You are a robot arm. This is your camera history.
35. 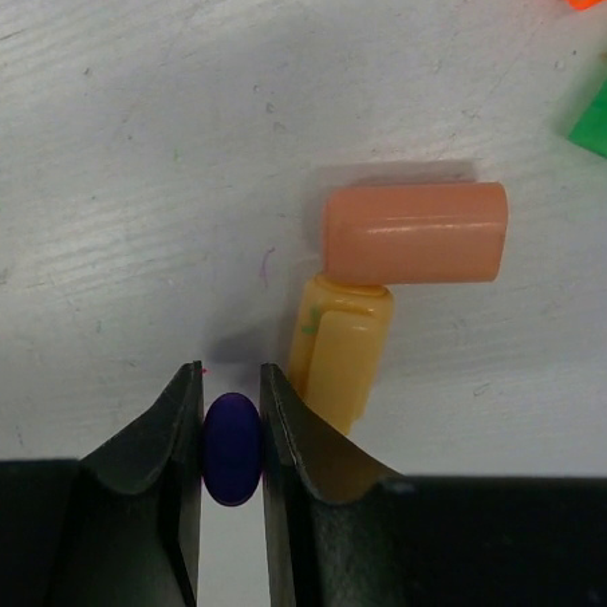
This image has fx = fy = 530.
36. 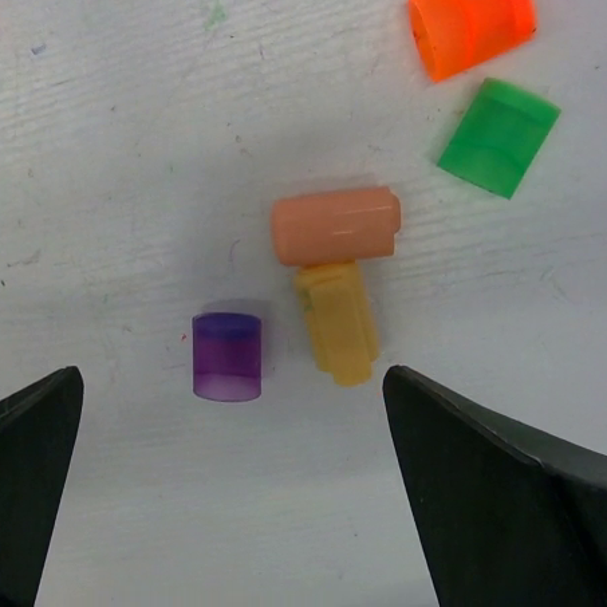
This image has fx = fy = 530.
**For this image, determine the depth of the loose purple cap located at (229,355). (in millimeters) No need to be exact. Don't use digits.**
one hundred ninety-four millimetres

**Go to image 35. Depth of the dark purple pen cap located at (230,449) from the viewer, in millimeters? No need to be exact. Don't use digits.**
one hundred twenty-seven millimetres

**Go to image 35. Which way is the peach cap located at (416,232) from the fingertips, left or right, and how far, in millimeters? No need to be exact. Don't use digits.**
forty-two millimetres right

